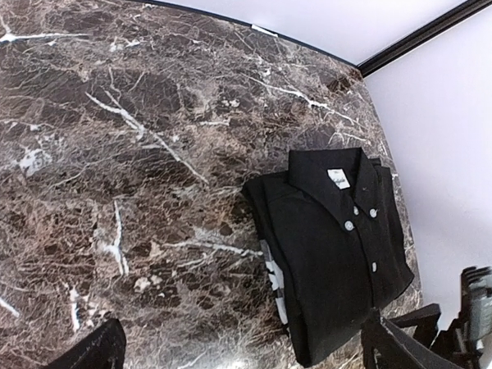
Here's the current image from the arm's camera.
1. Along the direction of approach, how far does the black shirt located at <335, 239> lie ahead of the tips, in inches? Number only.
7.6
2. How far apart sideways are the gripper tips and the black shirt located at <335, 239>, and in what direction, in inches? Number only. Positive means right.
4.3
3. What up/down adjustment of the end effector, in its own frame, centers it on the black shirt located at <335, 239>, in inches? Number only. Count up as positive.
-3.7
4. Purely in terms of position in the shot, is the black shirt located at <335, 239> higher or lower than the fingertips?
higher
